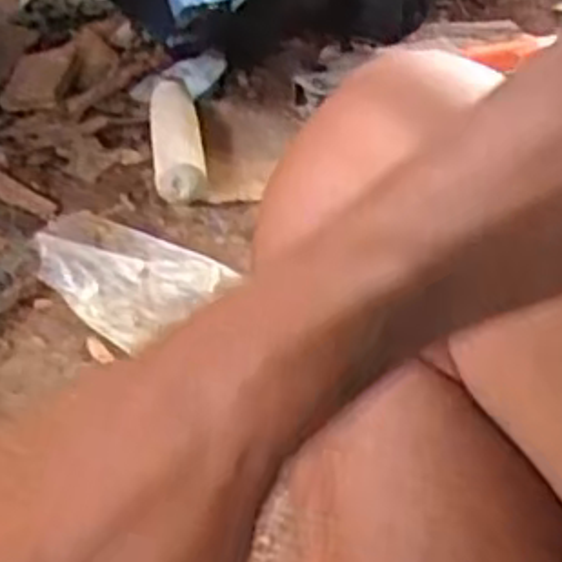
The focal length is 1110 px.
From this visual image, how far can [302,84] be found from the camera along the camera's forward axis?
89.0 cm

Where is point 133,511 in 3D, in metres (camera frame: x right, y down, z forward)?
(-0.026, 0.041, 0.204)

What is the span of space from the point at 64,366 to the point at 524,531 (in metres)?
0.40

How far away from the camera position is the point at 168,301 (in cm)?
72.9

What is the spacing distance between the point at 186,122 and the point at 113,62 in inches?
6.62

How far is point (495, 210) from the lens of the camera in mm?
247

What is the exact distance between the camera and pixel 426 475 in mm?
343

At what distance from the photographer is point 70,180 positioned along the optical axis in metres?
0.87

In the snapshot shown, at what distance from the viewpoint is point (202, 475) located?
0.686ft

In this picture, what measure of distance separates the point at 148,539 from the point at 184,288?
538mm

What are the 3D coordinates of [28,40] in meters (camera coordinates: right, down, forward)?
(-0.237, -0.226, 1.055)

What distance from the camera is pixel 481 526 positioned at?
337mm

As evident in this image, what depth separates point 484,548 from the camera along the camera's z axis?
1.096 ft

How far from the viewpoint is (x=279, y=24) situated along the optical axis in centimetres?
90.0

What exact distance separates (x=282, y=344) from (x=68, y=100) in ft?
2.55

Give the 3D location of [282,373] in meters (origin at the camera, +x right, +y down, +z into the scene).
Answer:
(0.000, 0.018, 0.216)

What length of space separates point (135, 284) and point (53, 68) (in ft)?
1.10
